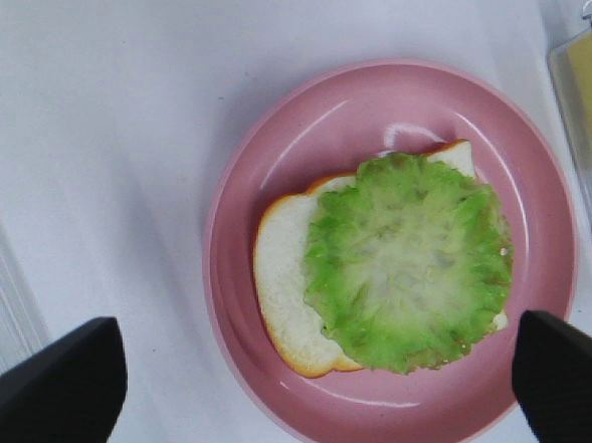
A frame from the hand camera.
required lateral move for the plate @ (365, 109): right
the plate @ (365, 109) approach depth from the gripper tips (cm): 17
